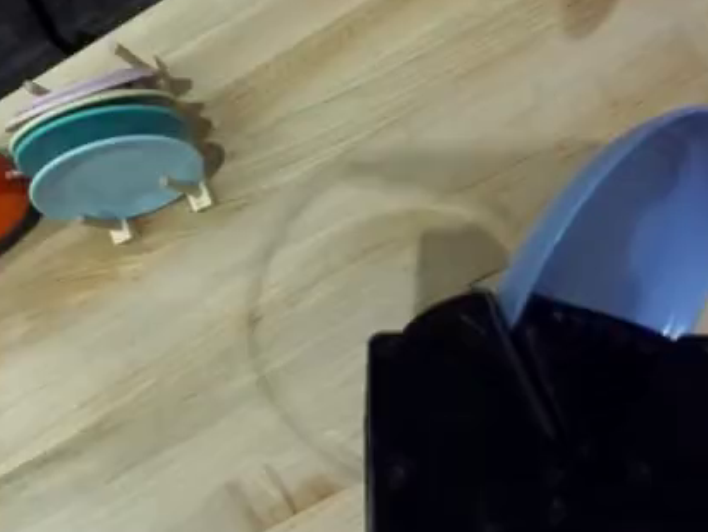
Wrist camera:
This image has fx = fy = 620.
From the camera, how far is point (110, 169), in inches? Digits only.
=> 16.3
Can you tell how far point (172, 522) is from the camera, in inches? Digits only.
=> 19.4
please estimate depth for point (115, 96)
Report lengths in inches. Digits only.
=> 15.3
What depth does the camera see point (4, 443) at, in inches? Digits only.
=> 20.1
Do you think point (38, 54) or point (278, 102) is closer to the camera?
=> point (278, 102)
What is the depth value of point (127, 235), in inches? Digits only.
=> 19.2
